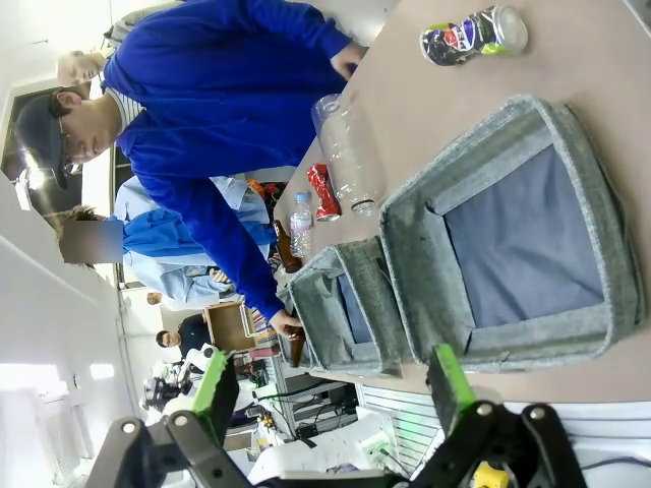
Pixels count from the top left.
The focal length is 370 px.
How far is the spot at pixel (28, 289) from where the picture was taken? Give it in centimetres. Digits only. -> 236.9
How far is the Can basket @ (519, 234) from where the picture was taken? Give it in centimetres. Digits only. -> 36.4
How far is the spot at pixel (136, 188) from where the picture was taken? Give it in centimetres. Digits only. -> 127.1
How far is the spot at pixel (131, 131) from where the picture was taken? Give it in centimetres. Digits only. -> 74.8
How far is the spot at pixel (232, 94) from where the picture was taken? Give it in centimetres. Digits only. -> 73.7
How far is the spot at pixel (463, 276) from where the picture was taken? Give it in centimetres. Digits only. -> 46.1
